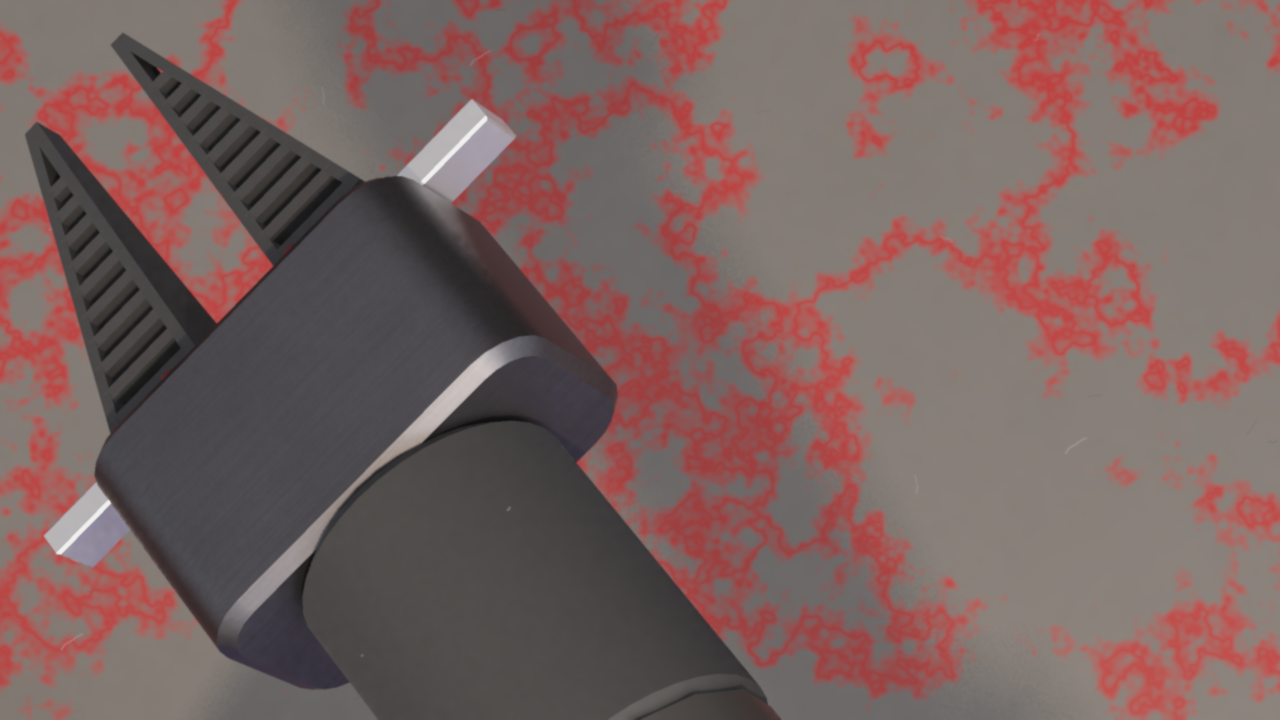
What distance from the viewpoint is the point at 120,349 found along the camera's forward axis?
86.8 centimetres

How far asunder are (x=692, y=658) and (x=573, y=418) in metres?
0.070

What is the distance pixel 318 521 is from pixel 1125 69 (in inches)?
51.33

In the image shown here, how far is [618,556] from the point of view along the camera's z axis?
805 millimetres

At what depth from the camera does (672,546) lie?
203.7cm

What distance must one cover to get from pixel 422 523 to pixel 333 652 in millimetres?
35

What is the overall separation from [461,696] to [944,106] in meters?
1.310

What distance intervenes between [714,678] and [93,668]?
126.9 cm

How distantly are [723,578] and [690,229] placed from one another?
0.539 ft

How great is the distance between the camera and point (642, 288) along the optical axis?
2.061 meters

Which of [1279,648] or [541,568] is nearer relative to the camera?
[541,568]

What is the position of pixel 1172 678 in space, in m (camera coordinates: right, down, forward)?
(0.242, 0.145, 2.025)

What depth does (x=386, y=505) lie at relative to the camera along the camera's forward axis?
80.9 centimetres

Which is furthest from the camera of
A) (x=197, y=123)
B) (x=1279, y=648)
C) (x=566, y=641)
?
(x=1279, y=648)

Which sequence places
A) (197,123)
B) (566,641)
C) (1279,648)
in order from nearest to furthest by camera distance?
(566,641)
(197,123)
(1279,648)

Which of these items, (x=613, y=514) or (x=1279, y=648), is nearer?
(x=613, y=514)

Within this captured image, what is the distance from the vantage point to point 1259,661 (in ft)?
6.646

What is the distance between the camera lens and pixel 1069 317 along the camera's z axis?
6.750ft

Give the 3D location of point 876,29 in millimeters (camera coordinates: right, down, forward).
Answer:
(111, -155, 2085)

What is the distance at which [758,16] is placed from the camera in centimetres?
208.6

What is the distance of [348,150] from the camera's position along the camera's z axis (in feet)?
6.807

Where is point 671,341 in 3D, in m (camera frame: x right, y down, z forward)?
(0.015, -0.009, 2.056)
